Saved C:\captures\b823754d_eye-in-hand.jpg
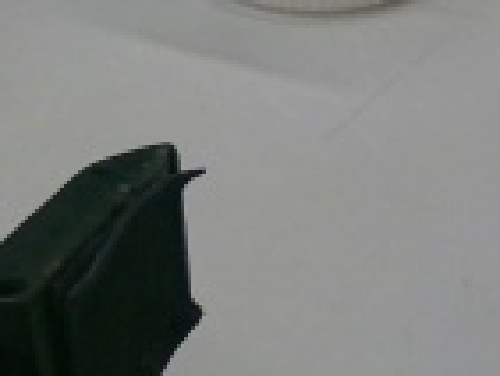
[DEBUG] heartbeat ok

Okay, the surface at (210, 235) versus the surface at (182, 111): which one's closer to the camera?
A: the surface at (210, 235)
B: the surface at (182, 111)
A
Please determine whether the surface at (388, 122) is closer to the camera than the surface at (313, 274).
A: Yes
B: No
B
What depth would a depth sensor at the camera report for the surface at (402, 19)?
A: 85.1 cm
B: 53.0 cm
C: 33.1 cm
C
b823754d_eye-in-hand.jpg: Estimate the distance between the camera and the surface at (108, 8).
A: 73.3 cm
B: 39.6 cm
B
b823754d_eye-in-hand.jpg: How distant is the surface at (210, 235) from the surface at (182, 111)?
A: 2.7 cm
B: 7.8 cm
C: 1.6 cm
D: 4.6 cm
B
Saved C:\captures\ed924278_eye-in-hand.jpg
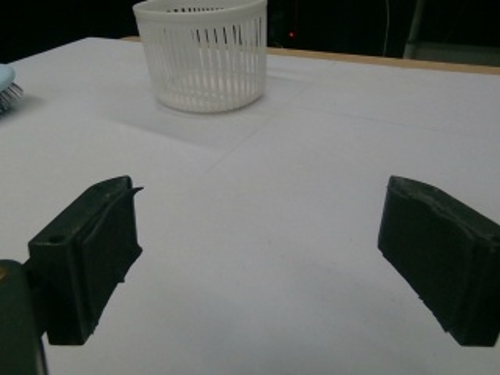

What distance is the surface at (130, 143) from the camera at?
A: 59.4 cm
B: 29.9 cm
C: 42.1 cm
B
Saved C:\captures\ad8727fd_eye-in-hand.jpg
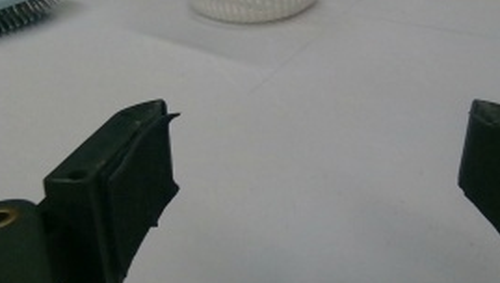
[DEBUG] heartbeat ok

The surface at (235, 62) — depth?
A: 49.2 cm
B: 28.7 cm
B
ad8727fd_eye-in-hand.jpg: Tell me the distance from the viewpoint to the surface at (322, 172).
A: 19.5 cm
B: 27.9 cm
A
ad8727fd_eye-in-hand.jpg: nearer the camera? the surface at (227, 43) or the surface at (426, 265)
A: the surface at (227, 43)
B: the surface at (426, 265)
B
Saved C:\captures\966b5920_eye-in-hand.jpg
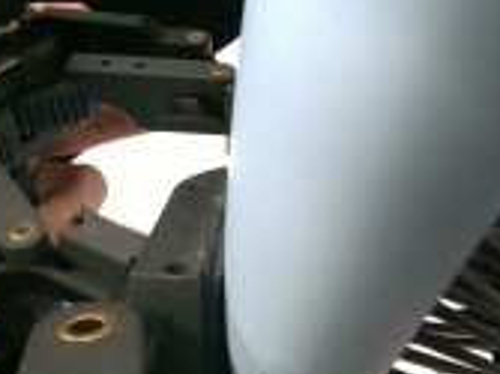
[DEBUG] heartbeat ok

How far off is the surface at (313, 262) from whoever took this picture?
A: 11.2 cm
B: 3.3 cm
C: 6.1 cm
C
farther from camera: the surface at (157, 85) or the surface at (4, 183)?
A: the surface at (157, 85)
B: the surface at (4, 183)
A
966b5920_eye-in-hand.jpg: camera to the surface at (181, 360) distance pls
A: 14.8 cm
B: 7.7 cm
B
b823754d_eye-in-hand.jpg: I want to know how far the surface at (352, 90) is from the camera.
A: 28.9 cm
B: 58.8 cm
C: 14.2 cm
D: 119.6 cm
A
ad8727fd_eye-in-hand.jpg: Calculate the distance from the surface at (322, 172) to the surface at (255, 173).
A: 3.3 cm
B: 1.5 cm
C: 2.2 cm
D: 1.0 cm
A
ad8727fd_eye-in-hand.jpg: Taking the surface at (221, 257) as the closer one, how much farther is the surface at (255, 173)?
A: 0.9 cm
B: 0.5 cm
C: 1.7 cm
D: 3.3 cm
D
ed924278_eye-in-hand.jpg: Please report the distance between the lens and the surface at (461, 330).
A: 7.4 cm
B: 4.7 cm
A
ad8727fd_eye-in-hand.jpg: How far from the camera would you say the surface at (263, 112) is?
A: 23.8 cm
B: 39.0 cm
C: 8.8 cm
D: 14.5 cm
A
